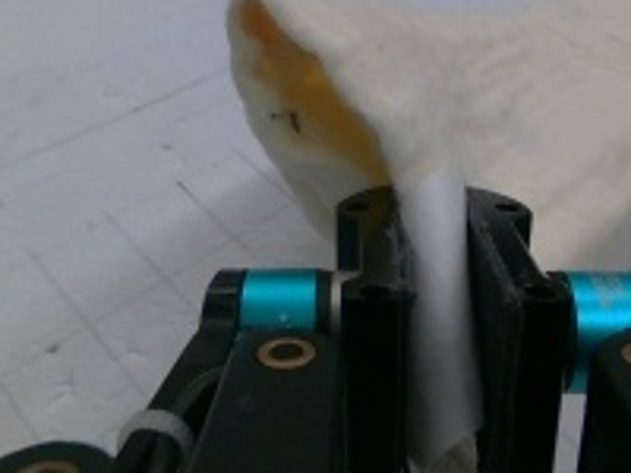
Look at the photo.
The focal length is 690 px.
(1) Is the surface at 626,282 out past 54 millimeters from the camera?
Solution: yes
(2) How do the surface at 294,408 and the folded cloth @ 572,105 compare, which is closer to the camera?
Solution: The surface at 294,408.
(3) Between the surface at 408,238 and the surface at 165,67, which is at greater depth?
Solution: My answer is the surface at 165,67.
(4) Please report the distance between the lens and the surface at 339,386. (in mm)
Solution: The depth is 67 millimeters.
